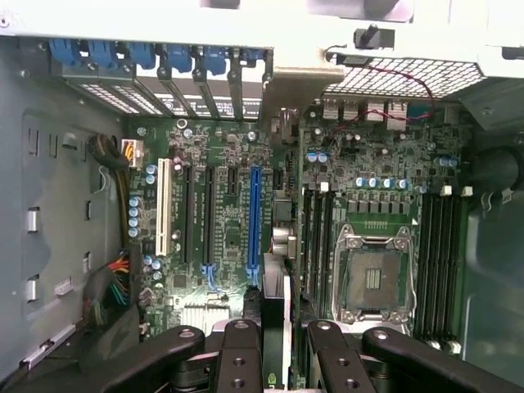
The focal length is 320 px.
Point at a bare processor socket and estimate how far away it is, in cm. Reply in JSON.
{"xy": [373, 275], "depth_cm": 30.7}
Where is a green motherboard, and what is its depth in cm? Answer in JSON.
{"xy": [229, 164], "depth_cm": 29.7}
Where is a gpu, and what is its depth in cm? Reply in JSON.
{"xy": [275, 282], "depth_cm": 13.7}
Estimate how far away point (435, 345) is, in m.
0.29
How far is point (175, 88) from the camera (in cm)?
20.4
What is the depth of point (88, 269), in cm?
24.1
